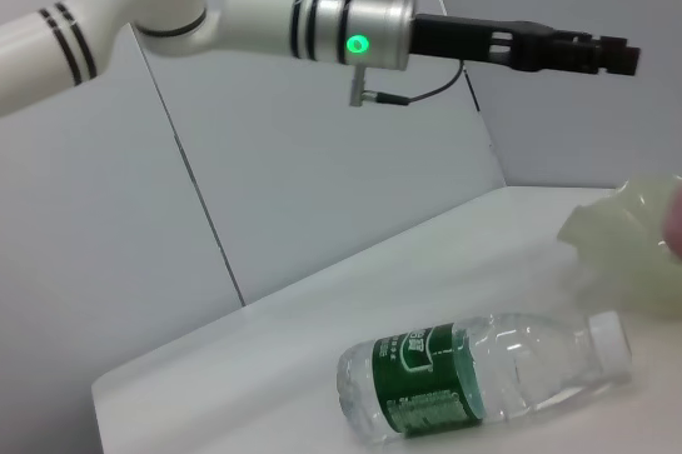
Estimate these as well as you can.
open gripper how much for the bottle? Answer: Roughly 2.5 inches
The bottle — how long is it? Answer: Roughly 7.2 inches
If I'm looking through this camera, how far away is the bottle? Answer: Roughly 18.4 inches
